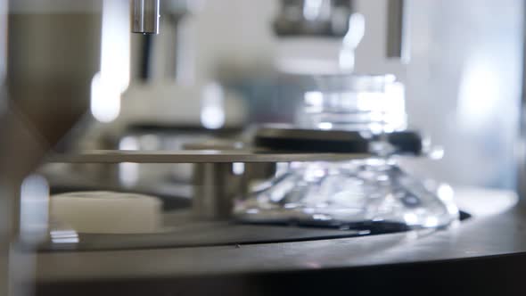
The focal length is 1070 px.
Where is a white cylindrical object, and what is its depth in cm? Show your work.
Position in the image: (107, 212)
Edges: (50, 208), (160, 216)
Size in the image = √((160 − 50)² + (216 − 208)²) = 110 px
True size ≈ 4.7 cm
Depth = focal length × true size / size in the image = 1070 × 4.7 / 110 = 45.7 cm
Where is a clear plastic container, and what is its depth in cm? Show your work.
Position in the image: (351, 178)
Edges: (237, 216), (405, 127)
Size in the image = √((405 − 237)² + (216 − 127)²) = 190 px
True size ≈ 8.8 cm
Depth = focal length × true size / size in the image = 1070 × 8.8 / 190 = 49.6 cm
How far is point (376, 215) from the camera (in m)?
0.473
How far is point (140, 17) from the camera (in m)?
0.419
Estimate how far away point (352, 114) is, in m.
0.571
